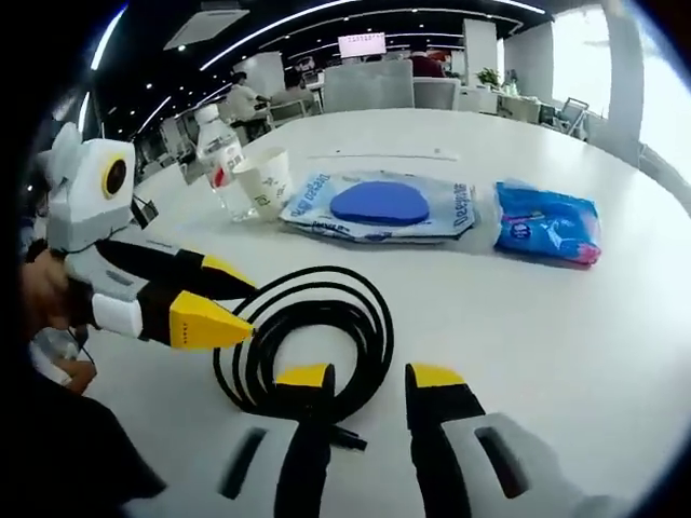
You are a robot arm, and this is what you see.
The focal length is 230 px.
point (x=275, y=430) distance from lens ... 5.2 cm
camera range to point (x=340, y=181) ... 29.8 cm
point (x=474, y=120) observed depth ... 61.3 cm
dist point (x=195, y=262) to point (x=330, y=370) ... 11.6 cm
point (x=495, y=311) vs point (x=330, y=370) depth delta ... 5.8 cm
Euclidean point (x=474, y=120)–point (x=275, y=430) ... 88.9 cm
